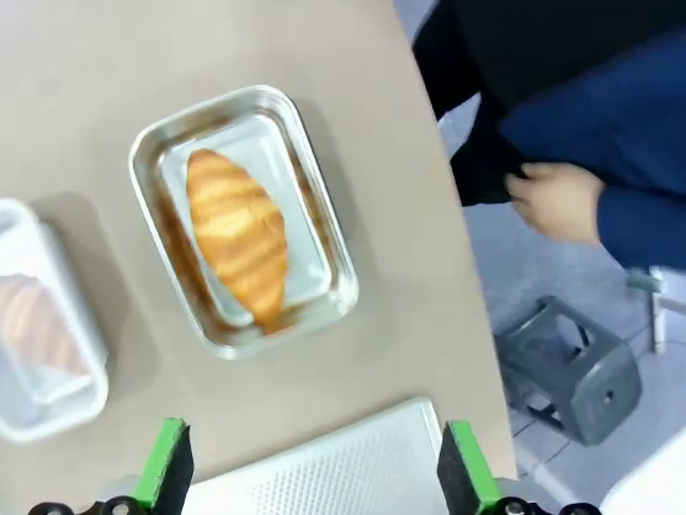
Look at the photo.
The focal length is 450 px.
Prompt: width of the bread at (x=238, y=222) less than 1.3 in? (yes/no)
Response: No.

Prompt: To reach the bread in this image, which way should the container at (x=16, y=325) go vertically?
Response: Up.

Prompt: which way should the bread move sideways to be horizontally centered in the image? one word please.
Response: Right.

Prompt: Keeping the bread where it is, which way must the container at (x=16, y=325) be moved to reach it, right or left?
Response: Right.

